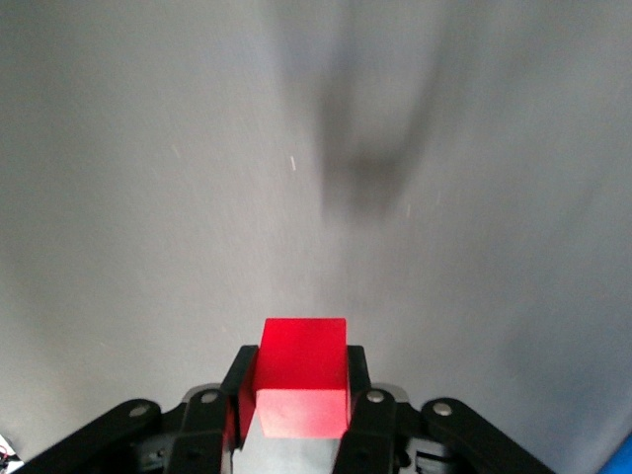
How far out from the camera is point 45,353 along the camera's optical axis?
317 millimetres

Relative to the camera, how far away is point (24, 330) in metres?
0.302

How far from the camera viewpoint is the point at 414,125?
0.193 m

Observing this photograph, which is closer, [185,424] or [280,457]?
[185,424]

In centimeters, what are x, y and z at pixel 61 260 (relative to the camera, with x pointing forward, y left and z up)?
(25.8, 17.5, -1.5)

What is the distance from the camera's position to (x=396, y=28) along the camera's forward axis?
0.553ft

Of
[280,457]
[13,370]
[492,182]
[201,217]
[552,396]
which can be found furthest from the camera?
[280,457]

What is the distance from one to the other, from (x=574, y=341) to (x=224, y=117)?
28.0cm

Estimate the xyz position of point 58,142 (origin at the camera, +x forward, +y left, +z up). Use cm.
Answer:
(20.9, 14.4, 5.3)

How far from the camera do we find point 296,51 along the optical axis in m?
0.176

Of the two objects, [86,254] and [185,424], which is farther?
[86,254]

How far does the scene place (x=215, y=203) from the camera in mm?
226

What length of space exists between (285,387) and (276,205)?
11.6 centimetres

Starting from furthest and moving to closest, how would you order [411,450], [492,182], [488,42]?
[492,182], [488,42], [411,450]

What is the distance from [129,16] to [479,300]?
10.06 inches

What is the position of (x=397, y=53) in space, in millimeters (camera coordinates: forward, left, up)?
(174, -36, 85)

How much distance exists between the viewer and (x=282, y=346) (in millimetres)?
150

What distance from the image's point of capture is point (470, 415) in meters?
0.106

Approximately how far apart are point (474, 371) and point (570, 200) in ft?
0.506

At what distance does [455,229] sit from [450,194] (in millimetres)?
25

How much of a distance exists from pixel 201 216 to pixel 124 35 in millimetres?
101

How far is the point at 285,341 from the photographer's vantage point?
0.497 ft
